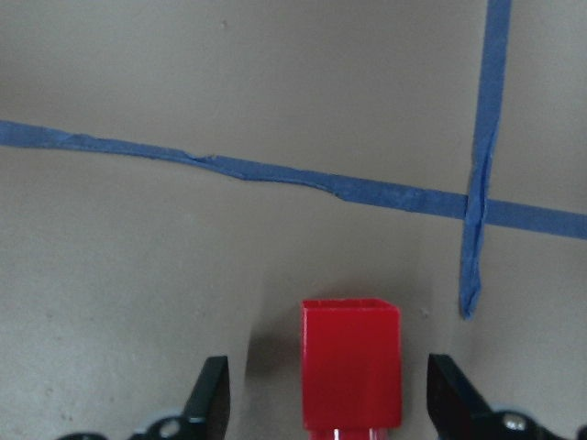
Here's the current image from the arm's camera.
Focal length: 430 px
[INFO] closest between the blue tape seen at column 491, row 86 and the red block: the red block
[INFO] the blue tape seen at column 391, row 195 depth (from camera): 17 centimeters
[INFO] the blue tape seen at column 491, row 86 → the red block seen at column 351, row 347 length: 12 centimeters
